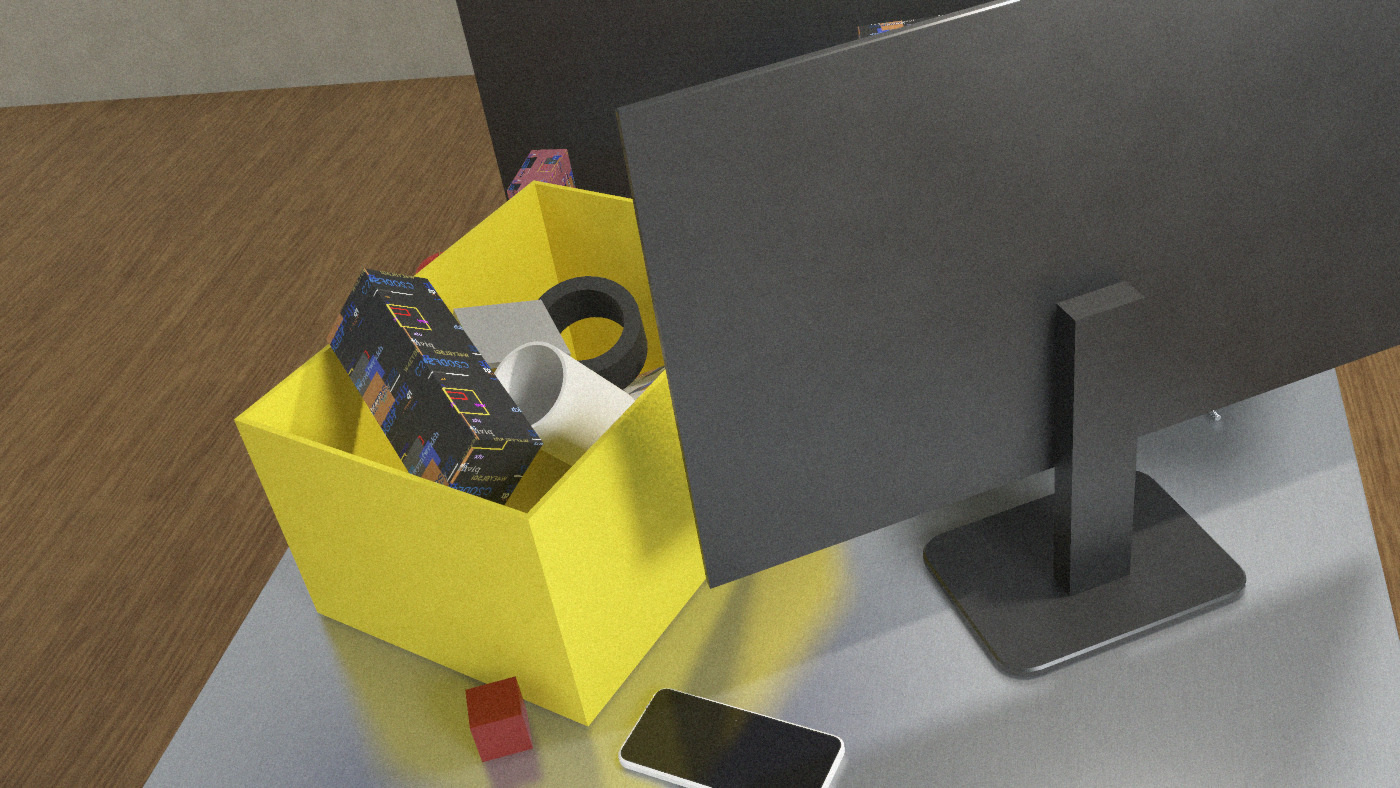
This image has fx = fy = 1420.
Tell me how much more distant the tile located at (508, 328) is than the phone located at (726, 746). Report lengths in inches.
7.6 inches.
In this picture, how far from the camera is the mug located at (574, 406)? Report lengths in inches.
43.6 inches.
How much further from the camera does pixel (1160, 558) appear to be than the monitor located at (1015, 284)? Report lengths in inches.
7.1 inches.
Estimate the camera's range to pixel (795, 745). Report lengths in inches.
41.8 inches.
Let me know the depth of pixel (953, 134). Report lengths in inches.
35.1 inches.
